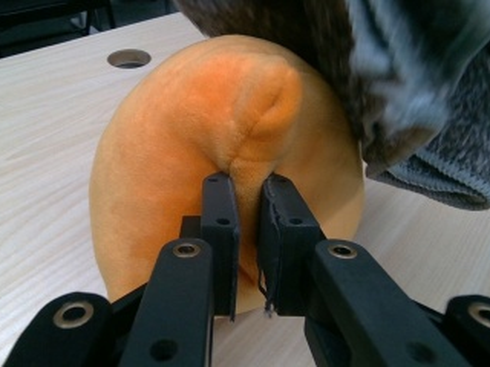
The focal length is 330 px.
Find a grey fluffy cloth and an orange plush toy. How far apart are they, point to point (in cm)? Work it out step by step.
Grey fluffy cloth: at (434, 101), depth ≈ 9.8 cm
Orange plush toy: at (233, 110), depth ≈ 9.6 cm
Difference across the image ≈ 6.0 cm
Depth difference = 9.8 - 9.6 = 0.2 cm
Straight-line distance = √(difference across the image² + depth difference²) = √(6.0² + 0.2²) = 6.0 cm
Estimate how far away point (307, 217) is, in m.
0.082
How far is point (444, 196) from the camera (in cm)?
13.7
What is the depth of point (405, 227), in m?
0.237
